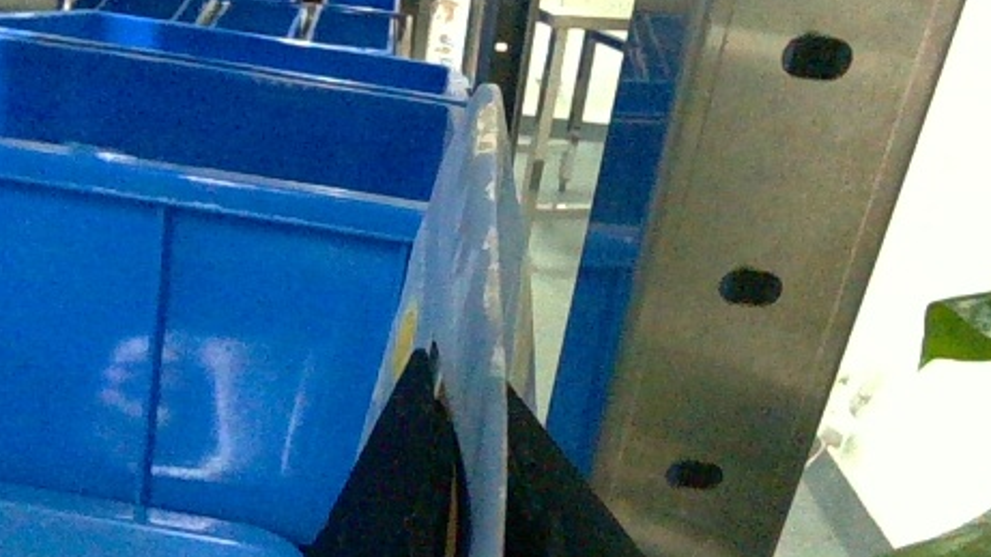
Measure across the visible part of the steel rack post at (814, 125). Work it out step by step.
Actual size ≈ 4.9 cm
Endpoints: (678, 90), (912, 150)
Size in the image = √((912 − 678)² + (150 − 90)²) = 242 px
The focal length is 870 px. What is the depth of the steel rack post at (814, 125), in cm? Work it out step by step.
Depth = focal length × actual size ÷ size in the image = 870 × 4.9 ÷ 242 = 17.6 cm
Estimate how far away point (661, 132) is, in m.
0.173
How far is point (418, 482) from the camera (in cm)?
7.5
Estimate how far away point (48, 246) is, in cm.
35.7
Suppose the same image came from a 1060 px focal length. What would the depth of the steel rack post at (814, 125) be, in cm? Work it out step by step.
Depth = focal length × actual size ÷ size in the image = 1060 × 4.9 ÷ 242 = 21.5 cm
